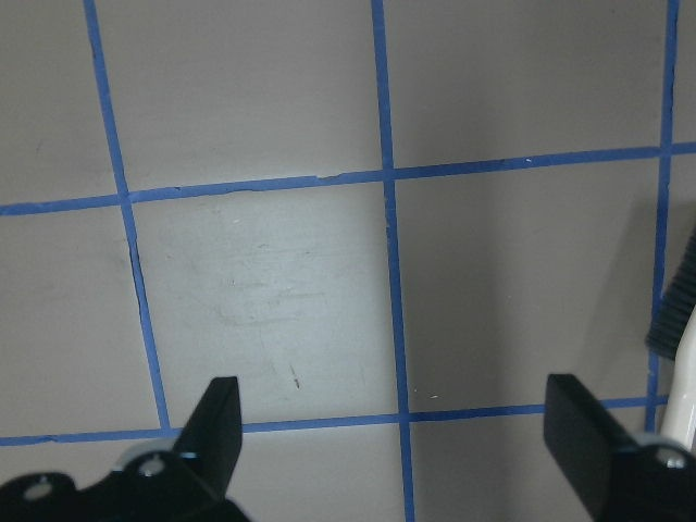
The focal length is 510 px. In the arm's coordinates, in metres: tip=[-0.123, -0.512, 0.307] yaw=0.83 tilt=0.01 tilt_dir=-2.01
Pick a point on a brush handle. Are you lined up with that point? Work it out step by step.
Brush handle: at (680, 415)
Where the gripper would land: (380, 231)
Offset right in the picture ≈ 0.250 m
Offset up in the picture ≈ -0.152 m
Picture right, in the arm's axes = (cos(yaw), sin(yaw)) = (cos(0.83), sin(0.83)) = (0.675, 0.738)
Picture up, in the arm's axes = (-sin(yaw), cos(yaw)) = (-0.738, 0.675)
Move = offset right × picture right + offset up × picture up = 0.250 × (0.675, 0.738) + (-0.152) × (-0.738, 0.675) = (0.281, 0.082) m
Goal = tip + move = (-0.123, -0.512) + (0.281, 0.082) = (0.158, -0.430) m
Length of the move = √(0.281² + 0.082²) = 0.293 m
Lined up (within 0.02 m)? 0.293 ≥ 0.02, so no
